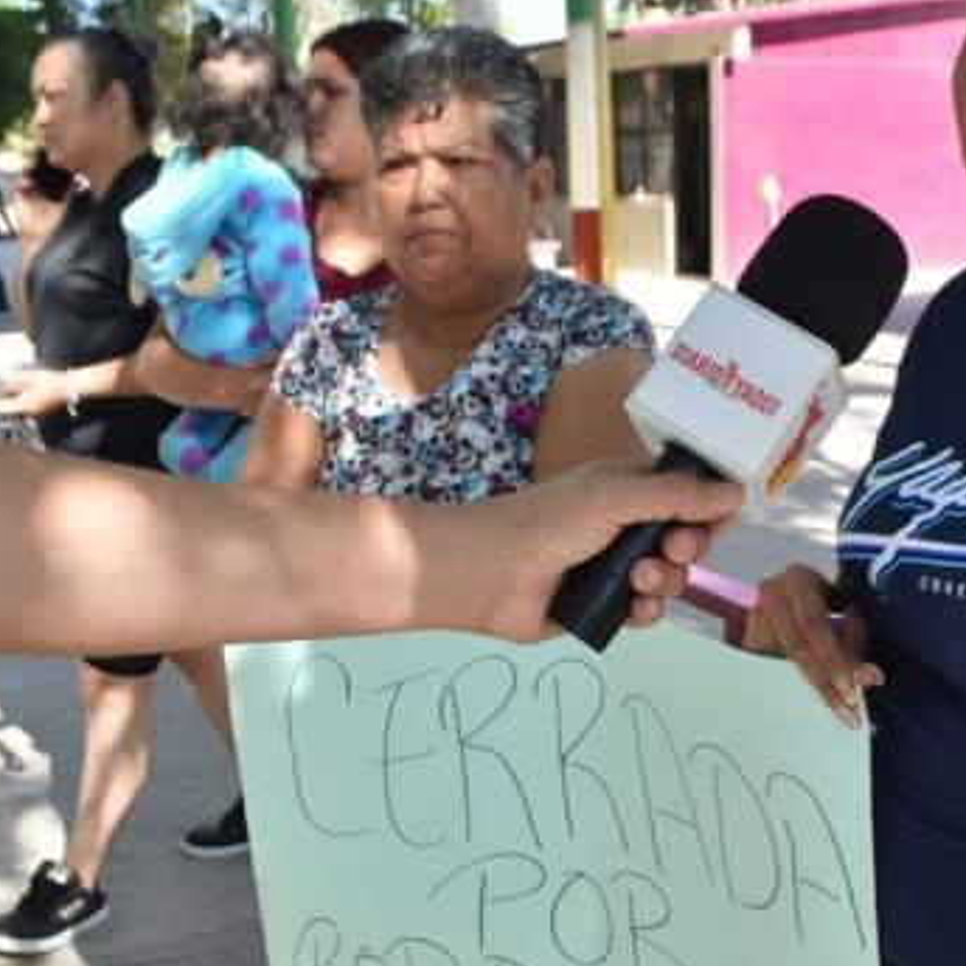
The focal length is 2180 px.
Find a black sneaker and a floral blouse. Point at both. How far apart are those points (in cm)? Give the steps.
Black sneaker: at (46, 914), depth ≈ 349.7 cm
Floral blouse: at (461, 408), depth ≈ 243.6 cm
Offset in the image plane ≈ 110.1 cm
Depth offset = 349.7 − 243.6 = 106.1 cm
Straight-line distance = √(offset in the image plane² + depth offset²) = √(110.1² + 106.1²) = 152.9 cm
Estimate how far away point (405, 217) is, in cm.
246.4
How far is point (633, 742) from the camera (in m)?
2.124
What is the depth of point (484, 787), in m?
2.257
